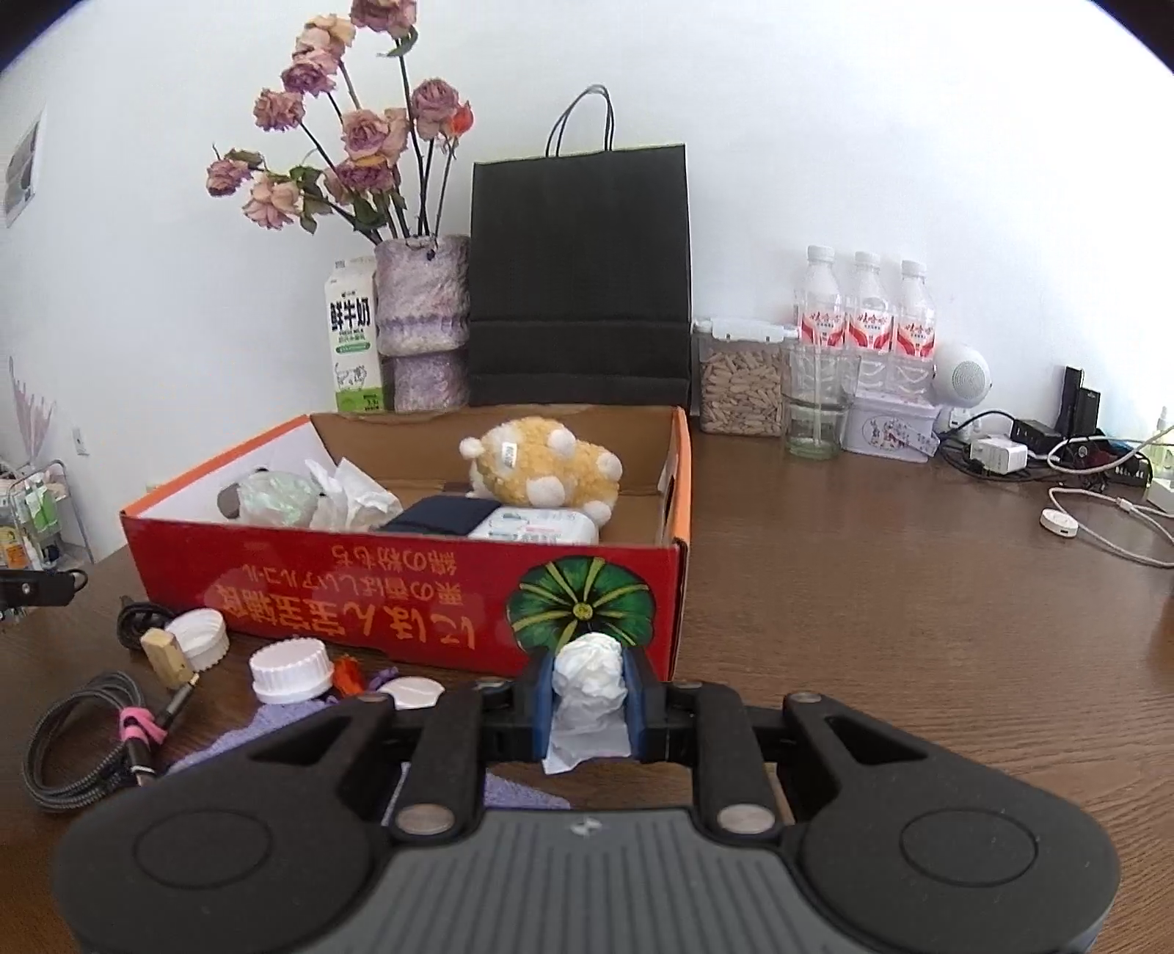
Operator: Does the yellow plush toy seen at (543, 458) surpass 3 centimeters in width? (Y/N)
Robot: Y
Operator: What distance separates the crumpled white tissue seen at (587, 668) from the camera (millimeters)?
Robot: 117 millimeters
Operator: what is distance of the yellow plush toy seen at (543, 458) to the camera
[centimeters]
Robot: 29.8 centimeters
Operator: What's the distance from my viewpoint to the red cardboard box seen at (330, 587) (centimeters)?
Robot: 22.9 centimeters
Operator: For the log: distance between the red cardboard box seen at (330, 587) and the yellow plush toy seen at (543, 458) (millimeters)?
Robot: 133 millimeters
